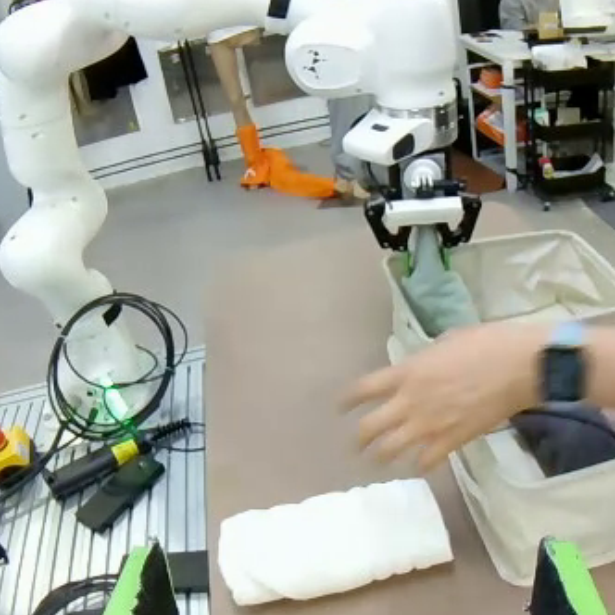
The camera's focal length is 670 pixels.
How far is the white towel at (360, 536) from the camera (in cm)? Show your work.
Actual size ≈ 21.2 cm
Opposite edges: (222, 568), (442, 518)
Apparent size = √((442 - 222)² + (568 - 518)²) = 226 px
Distance from the camera = focal length × actual size / apparent size = 670 × 21.2 / 226 = 62.8 cm
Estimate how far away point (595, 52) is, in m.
2.981
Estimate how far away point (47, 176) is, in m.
0.887
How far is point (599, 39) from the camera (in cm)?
311.8
